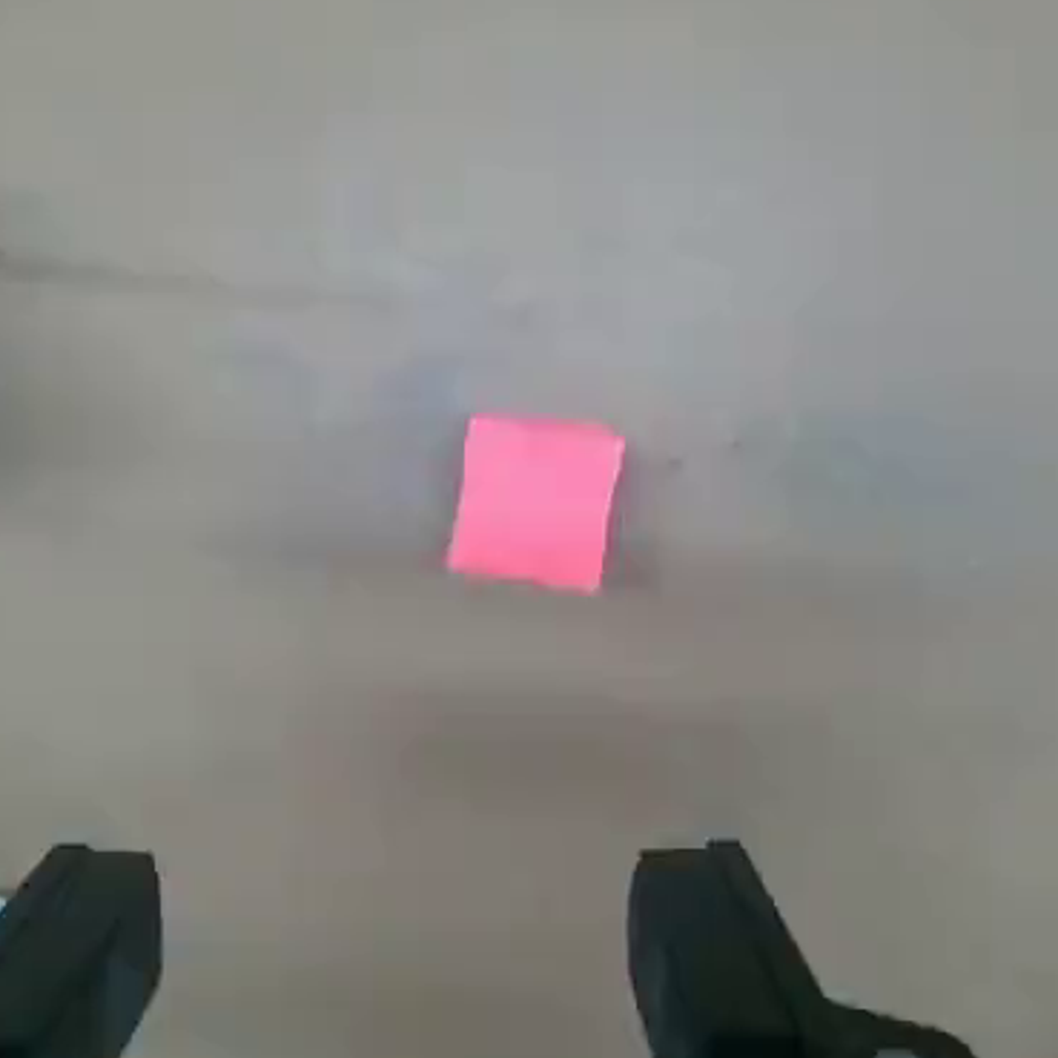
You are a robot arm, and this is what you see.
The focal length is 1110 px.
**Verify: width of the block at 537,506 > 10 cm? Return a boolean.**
false

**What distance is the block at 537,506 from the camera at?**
Maybe 42.4 cm.

